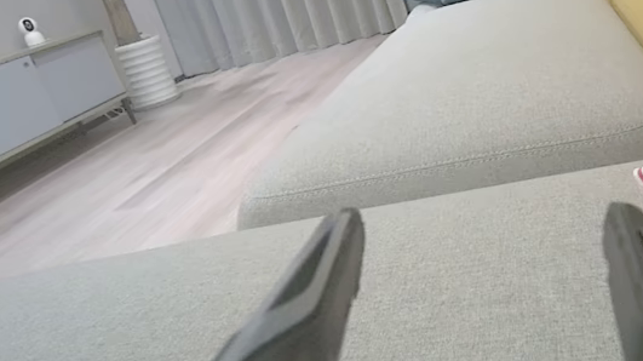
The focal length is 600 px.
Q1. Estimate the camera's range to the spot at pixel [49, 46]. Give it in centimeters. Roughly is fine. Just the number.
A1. 299

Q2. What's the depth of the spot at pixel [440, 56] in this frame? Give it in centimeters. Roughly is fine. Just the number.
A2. 100

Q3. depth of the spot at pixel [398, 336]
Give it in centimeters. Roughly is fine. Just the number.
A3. 31

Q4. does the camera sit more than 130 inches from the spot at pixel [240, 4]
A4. Yep

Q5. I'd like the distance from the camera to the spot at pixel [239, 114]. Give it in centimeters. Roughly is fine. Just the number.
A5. 286

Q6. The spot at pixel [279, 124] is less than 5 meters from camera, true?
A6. Yep

